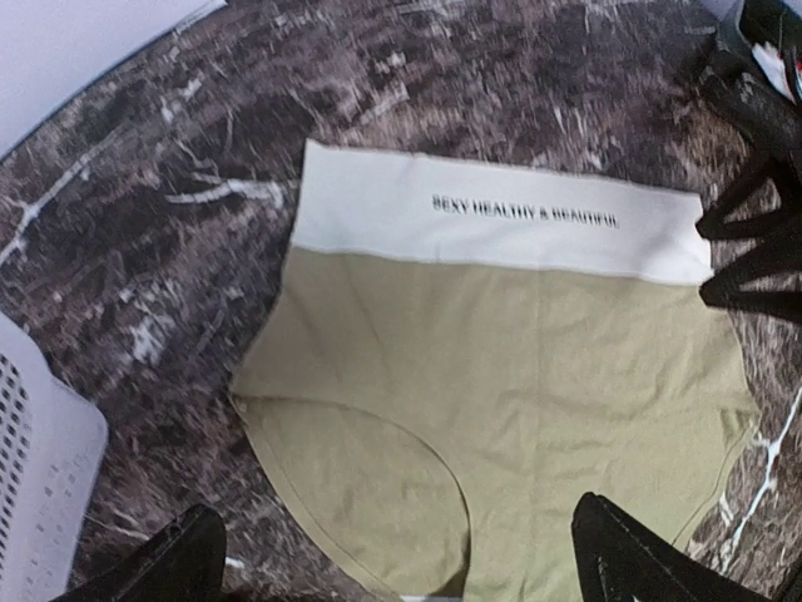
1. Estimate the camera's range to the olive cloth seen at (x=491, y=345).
around 23.8 centimeters
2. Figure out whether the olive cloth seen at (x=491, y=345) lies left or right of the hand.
right
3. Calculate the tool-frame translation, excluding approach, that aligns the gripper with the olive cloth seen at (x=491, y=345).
5.4 centimeters right, then 3.2 centimeters down
